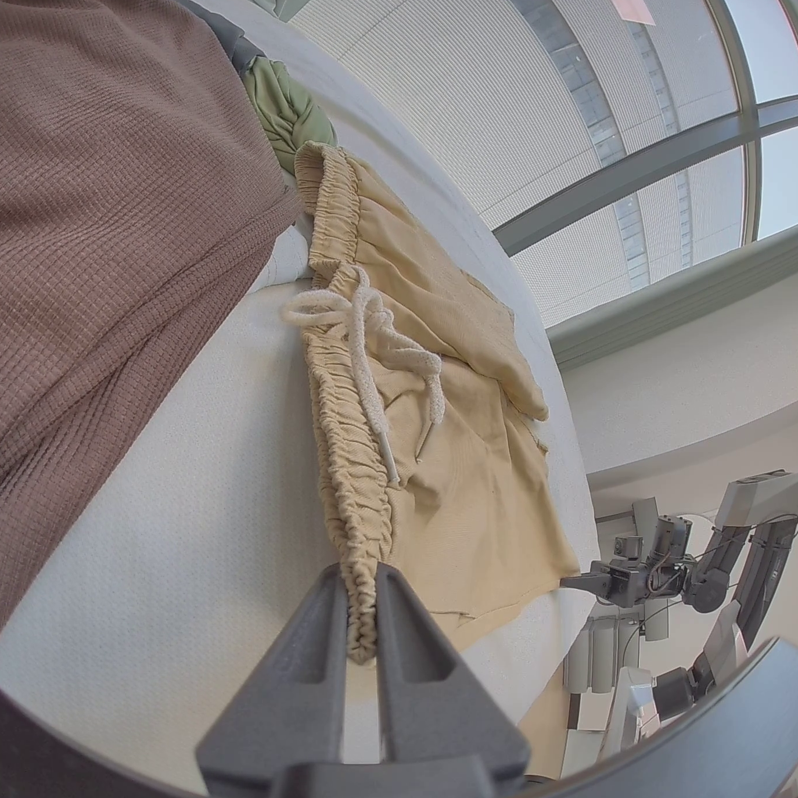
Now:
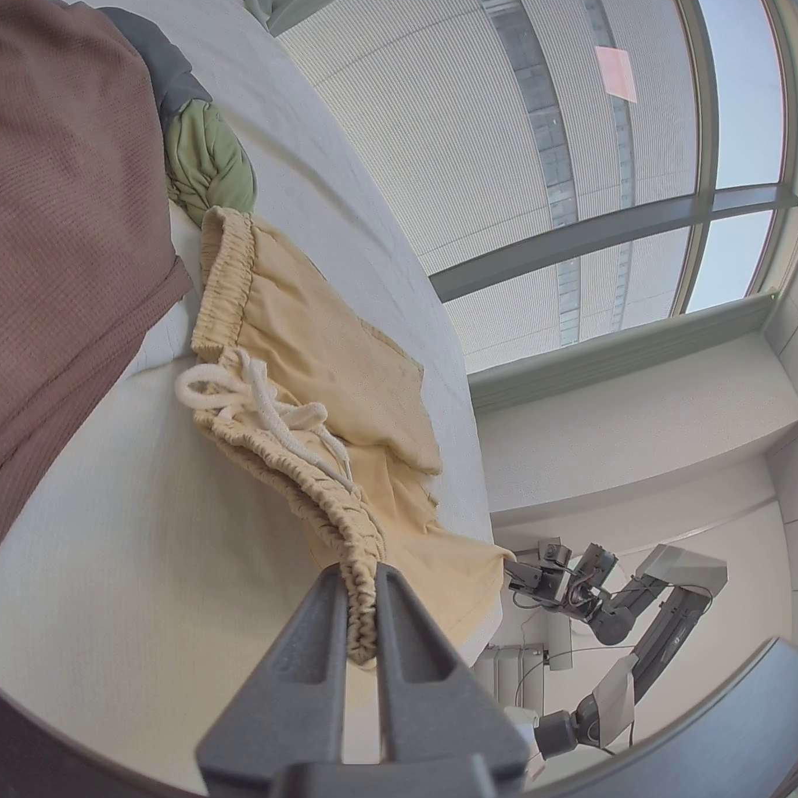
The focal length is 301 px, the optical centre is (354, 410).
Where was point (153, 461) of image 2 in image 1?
[294, 372]
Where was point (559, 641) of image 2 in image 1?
[655, 610]
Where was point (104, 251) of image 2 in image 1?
[226, 157]
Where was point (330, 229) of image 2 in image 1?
[396, 183]
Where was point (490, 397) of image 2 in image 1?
[566, 356]
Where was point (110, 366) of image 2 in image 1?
[246, 262]
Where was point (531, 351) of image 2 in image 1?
[603, 301]
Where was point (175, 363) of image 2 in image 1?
[296, 284]
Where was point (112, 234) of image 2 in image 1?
[230, 146]
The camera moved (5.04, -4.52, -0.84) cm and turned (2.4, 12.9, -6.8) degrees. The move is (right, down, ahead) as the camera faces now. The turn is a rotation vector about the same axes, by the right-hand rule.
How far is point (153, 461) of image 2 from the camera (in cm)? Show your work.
In image 1: (294, 372)
Lens distortion: too large to triangulate
Depth by eye: about 14.3 cm
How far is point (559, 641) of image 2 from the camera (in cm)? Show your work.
In image 1: (655, 610)
Lens distortion: too large to triangulate
Depth by eye: about 156.6 cm
